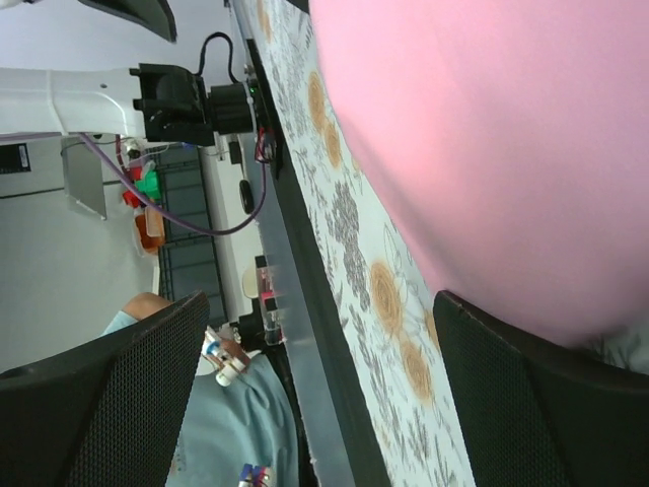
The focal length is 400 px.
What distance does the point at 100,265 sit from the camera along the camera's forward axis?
272.9cm

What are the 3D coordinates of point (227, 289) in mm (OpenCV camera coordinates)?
(-599, 257, 2457)

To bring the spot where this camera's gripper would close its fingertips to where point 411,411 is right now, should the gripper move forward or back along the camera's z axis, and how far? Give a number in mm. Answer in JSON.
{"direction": "forward", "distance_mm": 62}

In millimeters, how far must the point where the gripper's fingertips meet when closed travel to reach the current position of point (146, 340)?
67

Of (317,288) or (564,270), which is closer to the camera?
(564,270)

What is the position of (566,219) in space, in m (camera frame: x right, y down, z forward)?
(0.055, -0.006, 0.089)

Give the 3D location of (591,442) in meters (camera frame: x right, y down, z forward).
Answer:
(0.042, 0.031, 0.062)

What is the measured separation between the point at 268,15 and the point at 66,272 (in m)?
2.905

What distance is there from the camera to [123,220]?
9.291ft

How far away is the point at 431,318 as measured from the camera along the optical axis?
16.9cm

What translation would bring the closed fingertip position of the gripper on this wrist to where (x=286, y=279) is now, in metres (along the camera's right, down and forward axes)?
(-0.058, 0.029, 0.464)

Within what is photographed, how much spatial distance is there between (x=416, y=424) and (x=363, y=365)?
0.081 meters

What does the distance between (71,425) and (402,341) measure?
0.530ft

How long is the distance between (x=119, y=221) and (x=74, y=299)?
603 mm

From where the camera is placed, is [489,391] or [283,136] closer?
[489,391]

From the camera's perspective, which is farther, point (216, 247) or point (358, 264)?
point (216, 247)

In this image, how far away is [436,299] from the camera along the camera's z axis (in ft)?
0.487

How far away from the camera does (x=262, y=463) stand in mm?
977

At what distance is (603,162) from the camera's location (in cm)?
7.9

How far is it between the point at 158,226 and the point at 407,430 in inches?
102.10

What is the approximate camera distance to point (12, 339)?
254.8 centimetres

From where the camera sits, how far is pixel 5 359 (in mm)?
2508

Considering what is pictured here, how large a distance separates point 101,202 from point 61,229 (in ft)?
6.965

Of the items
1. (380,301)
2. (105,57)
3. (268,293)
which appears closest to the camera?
(380,301)

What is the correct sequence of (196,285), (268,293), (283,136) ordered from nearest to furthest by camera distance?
(283,136)
(268,293)
(196,285)

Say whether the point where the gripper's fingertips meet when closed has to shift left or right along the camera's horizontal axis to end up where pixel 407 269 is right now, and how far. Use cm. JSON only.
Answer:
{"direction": "right", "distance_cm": 3.9}

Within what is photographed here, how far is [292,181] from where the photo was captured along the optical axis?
0.421 meters
